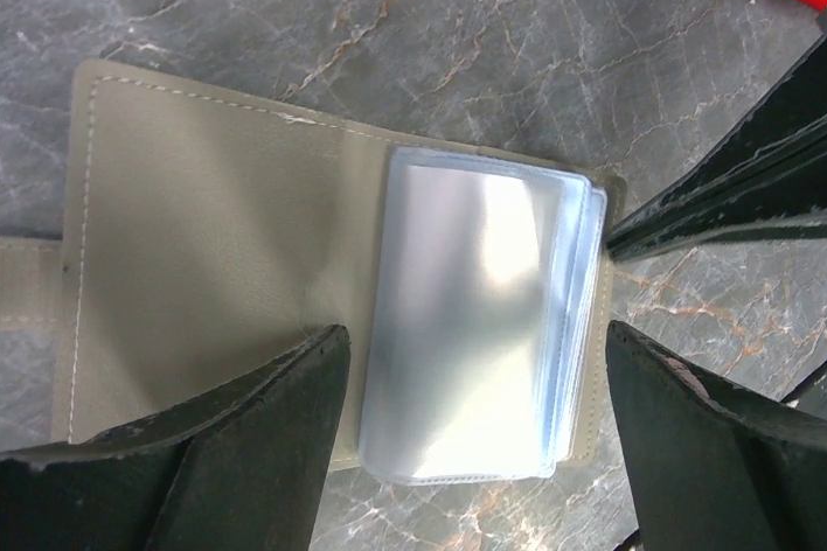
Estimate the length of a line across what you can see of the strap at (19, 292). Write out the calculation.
Actual size ~ 2.1 cm
Opposite edges: (19, 238), (19, 328)
Size in the image = 328 - 238 = 90 px
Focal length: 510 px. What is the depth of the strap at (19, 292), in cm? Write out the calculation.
Depth = focal length * actual size / size in the image = 510 * 2.1 / 90 = 11.9 cm
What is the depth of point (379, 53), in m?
0.148
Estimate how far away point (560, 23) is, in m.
0.174
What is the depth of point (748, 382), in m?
0.250
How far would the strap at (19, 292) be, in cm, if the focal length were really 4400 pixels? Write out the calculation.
Depth = focal length * actual size / size in the image = 4400 * 2.1 / 90 = 102.7 cm
